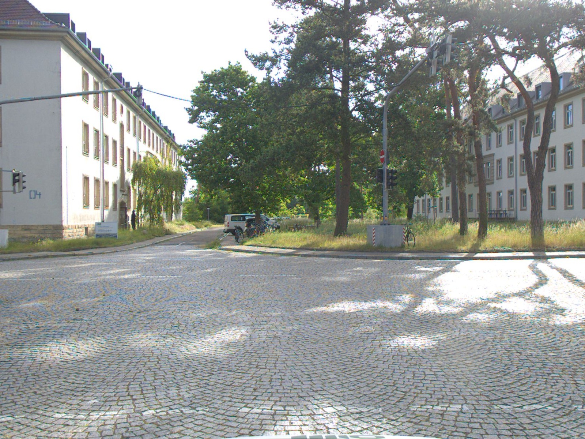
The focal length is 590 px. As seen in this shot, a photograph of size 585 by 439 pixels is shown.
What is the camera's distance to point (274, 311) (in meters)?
9.68

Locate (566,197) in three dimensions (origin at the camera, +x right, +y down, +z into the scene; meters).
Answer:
(25.05, -1.95, 53.47)

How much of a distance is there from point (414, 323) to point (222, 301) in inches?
149

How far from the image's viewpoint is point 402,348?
6838 mm

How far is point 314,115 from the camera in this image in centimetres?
2865

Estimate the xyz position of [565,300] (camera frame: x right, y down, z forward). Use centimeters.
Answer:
(529, 149, 1132)

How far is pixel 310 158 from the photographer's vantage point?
2952 cm

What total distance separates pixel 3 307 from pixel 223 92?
36024mm

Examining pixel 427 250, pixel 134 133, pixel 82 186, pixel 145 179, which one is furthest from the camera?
pixel 134 133

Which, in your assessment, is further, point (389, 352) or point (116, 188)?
point (116, 188)

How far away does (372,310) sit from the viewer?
382 inches

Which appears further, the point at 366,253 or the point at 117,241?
the point at 117,241

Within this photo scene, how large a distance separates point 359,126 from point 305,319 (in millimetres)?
21466

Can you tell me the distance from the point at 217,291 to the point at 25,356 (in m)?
5.82

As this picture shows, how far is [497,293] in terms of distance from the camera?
39.4 ft

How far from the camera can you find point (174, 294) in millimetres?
11885

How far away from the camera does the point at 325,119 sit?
29.6 m

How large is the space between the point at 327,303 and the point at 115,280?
262 inches

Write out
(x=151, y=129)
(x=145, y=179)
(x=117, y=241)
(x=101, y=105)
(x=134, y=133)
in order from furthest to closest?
1. (x=151, y=129)
2. (x=134, y=133)
3. (x=145, y=179)
4. (x=101, y=105)
5. (x=117, y=241)

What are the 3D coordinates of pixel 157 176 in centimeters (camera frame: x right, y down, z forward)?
(-1250, -381, 5483)

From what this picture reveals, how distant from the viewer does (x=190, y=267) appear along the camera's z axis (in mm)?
17841

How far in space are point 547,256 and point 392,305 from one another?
14.5m
